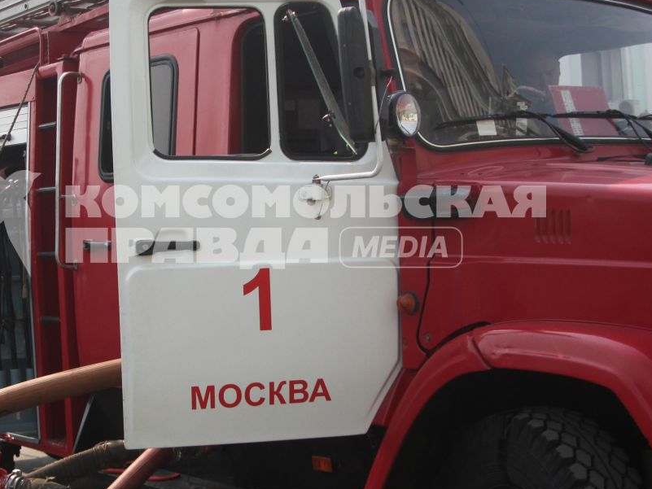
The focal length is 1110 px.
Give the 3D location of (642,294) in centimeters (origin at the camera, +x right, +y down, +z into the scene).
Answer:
(99, 16, 357)

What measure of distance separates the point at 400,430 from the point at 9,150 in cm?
303

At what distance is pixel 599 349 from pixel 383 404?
1.00m

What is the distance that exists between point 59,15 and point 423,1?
7.57 feet

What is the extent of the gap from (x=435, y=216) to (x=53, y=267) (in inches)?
92.7

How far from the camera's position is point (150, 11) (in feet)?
13.3

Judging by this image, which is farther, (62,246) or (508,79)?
(62,246)

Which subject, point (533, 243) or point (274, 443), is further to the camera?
point (274, 443)

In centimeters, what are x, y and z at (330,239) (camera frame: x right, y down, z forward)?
(1, -2, 415)

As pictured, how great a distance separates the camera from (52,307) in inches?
221

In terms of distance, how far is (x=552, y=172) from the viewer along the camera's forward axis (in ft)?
13.0

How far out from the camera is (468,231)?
4.03m

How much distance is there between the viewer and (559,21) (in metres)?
4.62

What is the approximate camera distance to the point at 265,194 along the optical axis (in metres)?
4.12

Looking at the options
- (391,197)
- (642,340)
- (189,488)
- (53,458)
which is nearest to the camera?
(642,340)

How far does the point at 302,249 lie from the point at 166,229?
0.51 meters

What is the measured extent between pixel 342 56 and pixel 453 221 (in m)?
0.73

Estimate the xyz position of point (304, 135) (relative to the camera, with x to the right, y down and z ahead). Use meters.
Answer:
(-0.08, -0.42, 4.25)

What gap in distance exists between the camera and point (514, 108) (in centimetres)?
430

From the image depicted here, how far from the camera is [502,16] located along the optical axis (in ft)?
14.7

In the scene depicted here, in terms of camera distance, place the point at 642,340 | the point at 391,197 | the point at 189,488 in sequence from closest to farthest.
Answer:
the point at 642,340 → the point at 391,197 → the point at 189,488

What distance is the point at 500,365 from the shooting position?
3.72 metres

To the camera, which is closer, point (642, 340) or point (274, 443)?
point (642, 340)
